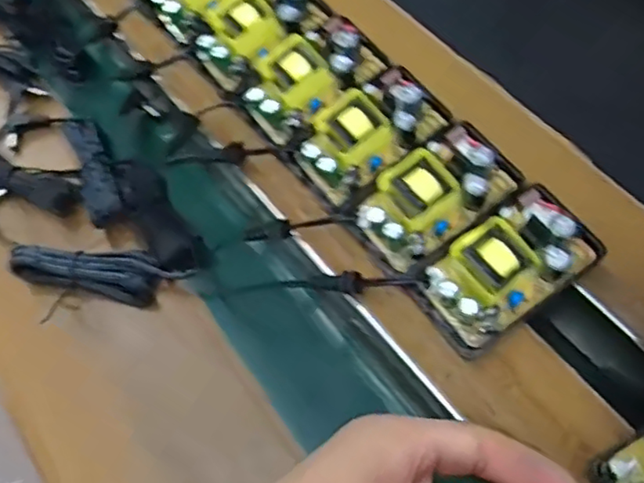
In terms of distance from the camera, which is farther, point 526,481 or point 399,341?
point 399,341

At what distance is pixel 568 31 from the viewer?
0.363m

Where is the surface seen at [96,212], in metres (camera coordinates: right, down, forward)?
(-0.121, -0.016, 0.324)

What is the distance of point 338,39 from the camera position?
0.922 ft

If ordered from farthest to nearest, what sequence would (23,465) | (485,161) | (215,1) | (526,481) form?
(215,1), (23,465), (485,161), (526,481)

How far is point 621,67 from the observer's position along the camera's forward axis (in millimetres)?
347

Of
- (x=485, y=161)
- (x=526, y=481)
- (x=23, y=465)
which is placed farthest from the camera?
(x=23, y=465)

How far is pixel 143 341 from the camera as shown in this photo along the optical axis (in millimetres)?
314

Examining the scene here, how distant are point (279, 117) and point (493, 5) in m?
0.192

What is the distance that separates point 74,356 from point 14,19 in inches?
9.23

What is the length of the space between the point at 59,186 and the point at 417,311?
215 millimetres

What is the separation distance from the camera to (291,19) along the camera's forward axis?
0.964ft

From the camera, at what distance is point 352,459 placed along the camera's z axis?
18.7 centimetres

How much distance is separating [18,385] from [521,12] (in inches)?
14.00

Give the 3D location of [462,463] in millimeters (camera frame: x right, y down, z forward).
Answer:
(49, 78, 212)

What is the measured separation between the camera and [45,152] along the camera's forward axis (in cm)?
37.3

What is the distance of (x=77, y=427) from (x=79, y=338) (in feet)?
0.148

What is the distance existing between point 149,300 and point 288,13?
16.2cm

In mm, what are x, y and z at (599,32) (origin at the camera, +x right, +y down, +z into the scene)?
(163, -122, 354)

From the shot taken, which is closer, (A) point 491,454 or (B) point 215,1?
(A) point 491,454

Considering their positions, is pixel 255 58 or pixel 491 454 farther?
pixel 255 58

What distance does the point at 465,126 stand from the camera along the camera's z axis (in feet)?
0.880

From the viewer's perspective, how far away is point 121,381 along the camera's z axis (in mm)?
304
